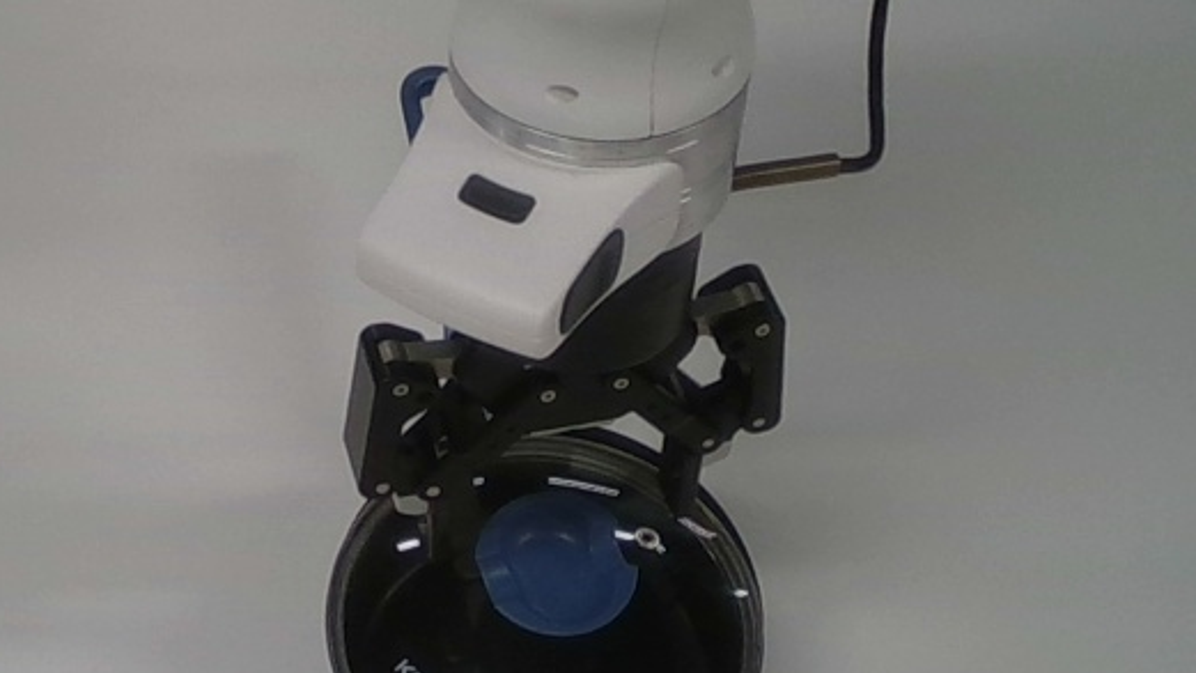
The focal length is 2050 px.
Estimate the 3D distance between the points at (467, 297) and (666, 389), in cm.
16.9
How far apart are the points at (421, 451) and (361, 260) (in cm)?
14.6
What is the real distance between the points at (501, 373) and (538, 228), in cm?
11.5
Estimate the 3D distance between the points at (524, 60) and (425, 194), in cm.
4.6
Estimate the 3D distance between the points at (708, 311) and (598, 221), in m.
0.13
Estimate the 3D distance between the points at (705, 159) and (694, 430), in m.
0.15
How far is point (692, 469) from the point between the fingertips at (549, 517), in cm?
5.7
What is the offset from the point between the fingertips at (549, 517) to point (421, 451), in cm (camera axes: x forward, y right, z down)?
-4.5, -4.8, -2.3
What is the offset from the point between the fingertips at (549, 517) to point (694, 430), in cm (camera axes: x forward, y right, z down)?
-4.1, 4.8, -3.1
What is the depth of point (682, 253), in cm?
61.9
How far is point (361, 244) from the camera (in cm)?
57.1
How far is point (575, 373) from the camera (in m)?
0.64
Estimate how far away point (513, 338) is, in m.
0.56
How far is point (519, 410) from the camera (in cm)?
67.4
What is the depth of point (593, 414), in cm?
69.8
